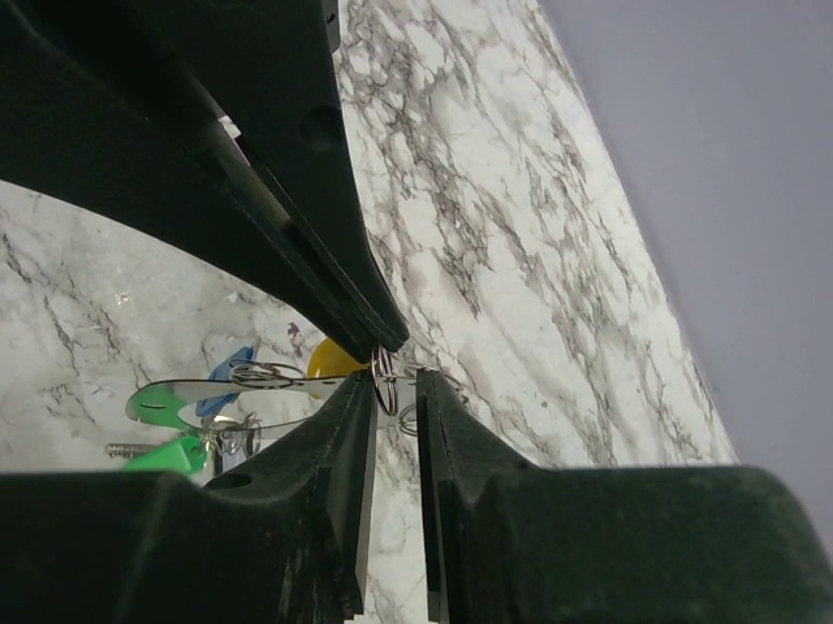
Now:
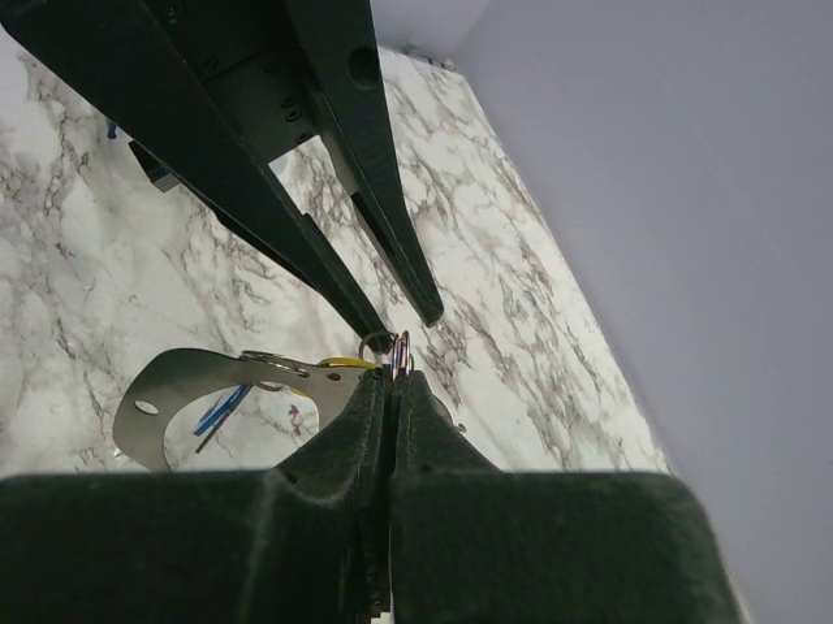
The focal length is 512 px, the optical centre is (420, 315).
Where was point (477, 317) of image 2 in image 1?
[499, 211]
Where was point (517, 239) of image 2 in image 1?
[548, 114]
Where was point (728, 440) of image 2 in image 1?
[765, 344]
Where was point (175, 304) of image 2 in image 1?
hidden
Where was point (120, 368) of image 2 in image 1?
[87, 291]
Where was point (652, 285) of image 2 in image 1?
[702, 170]
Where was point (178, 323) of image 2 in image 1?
hidden
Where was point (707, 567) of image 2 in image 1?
on the gripper
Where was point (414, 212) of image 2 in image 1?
[429, 84]
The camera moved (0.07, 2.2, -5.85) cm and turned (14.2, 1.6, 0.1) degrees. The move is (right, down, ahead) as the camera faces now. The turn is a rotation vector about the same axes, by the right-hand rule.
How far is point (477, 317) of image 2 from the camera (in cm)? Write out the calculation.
Same point in image 1: (499, 211)
Lens distortion: small
Corrected for the turn = (499, 211) rotated by (-14.2, -1.6, -0.1) degrees = (483, 339)
Parallax in y = 339 − 317 = 22 px
Pixels from centre = 339 − 315 = 24 px
Depth = (focal length × move down − pixels from centre × move ahead) / parallax = (512 × 2.2 − 24 × (-5.85)) / 22 = (1126.4 − (-140.4)) / 22 = 1266.8 / 22 = 57.6 cm
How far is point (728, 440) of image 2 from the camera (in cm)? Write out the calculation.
Same point in image 1: (765, 344)
Lens distortion: small
Corrected for the turn = (765, 344) rotated by (-14.2, -1.6, -0.1) degrees = (760, 473)
Parallax in y = 473 − 440 = 33 px
Pixels from centre = 473 − 315 = 158 px
Depth = (focal length × move down − pixels from centre × move ahead) / parallax = (512 × 2.2 − 158 × (-5.85)) / 33 = (1126.4 − (-924.3)) / 33 = 2050.7 / 33 = 62.1 cm
